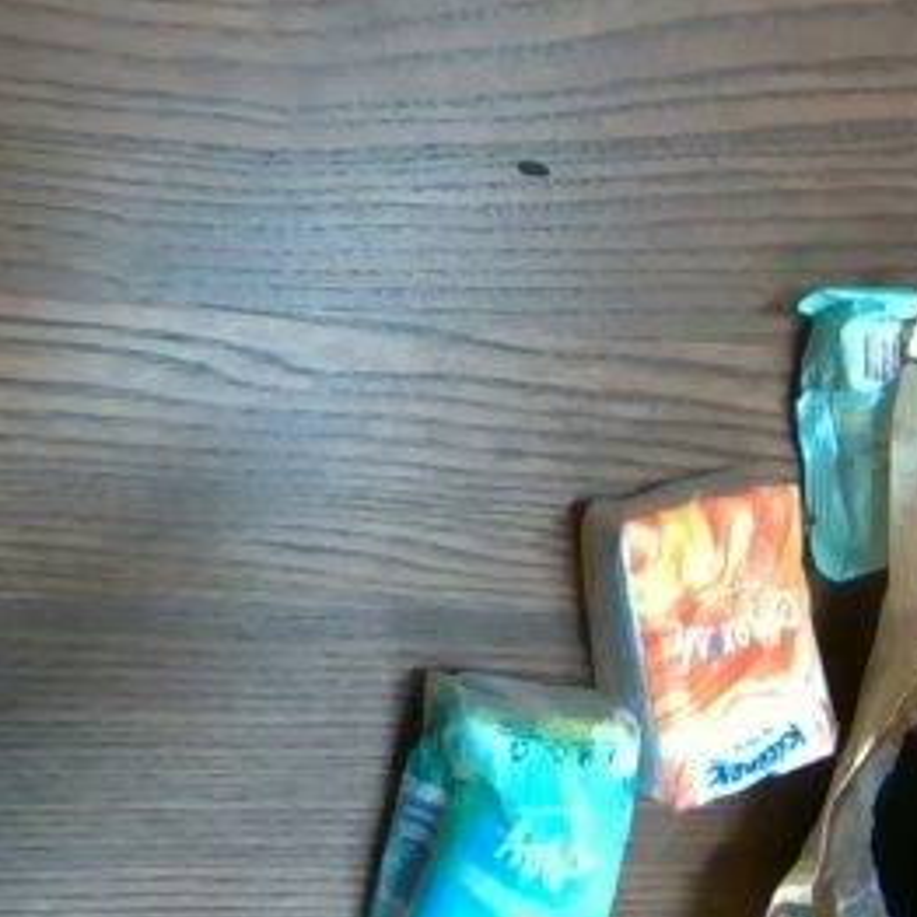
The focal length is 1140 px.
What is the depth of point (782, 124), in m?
0.311
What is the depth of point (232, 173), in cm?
27.6
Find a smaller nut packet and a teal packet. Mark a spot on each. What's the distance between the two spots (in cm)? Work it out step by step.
Smaller nut packet: pixel (694, 579), depth ≈ 27.7 cm
Teal packet: pixel (516, 796), depth ≈ 25.8 cm
Gap in the image plane ≈ 6.6 cm
Depth gap = 27.7 − 25.8 = 1.9 cm
Total distance = √(gap in the image plane² + depth gap²) = √(6.6² + 1.9²) = 6.9 cm
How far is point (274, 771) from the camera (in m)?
0.280
